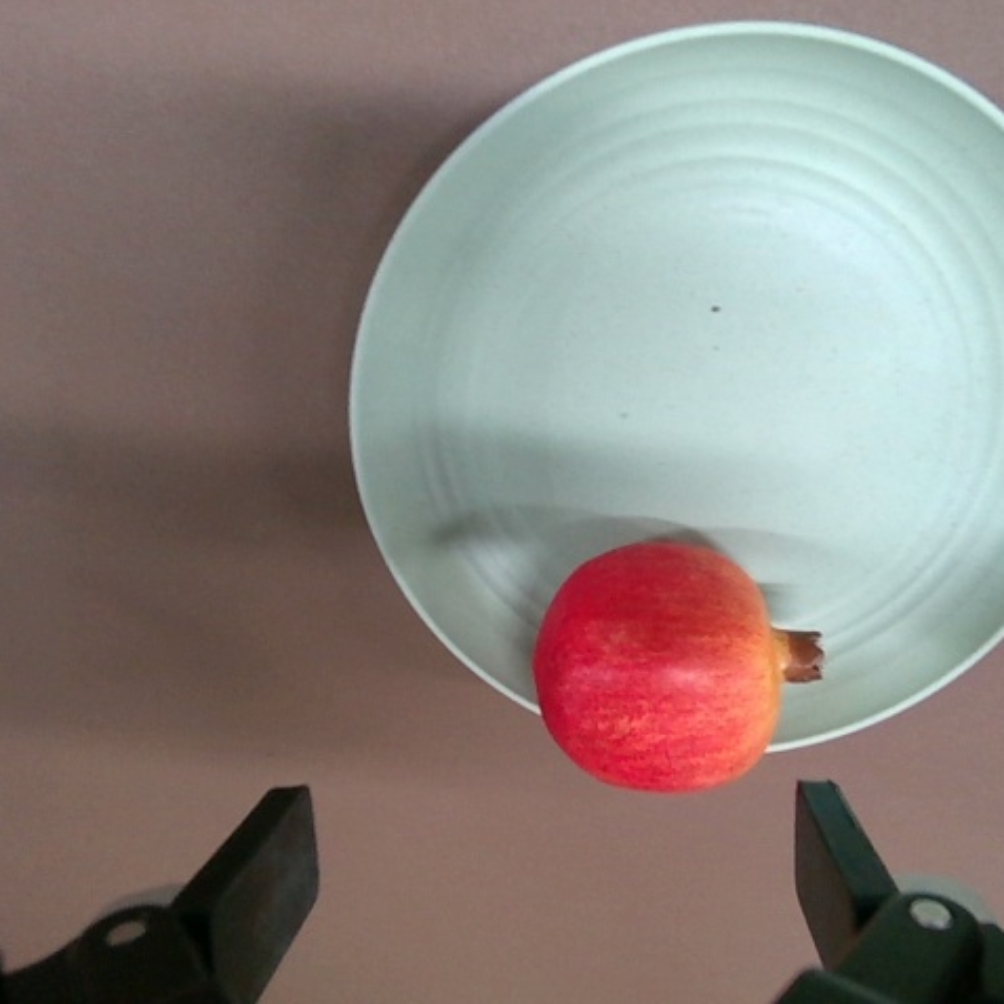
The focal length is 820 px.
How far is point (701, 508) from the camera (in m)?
0.268
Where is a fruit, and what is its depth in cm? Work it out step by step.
Position in the image: (657, 664)
Edges: (562, 584), (763, 754)
Span in the image = sqrt((763 - 562)**2 + (754 - 584)**2) = 263 px
Actual span ~ 7.8 cm
Depth = focal length * actual span / span in the image = 820 * 7.8 / 263 = 24.3 cm
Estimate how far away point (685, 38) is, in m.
0.196
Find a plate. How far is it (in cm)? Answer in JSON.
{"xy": [773, 310], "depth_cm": 24.3}
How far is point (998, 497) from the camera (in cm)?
25.4
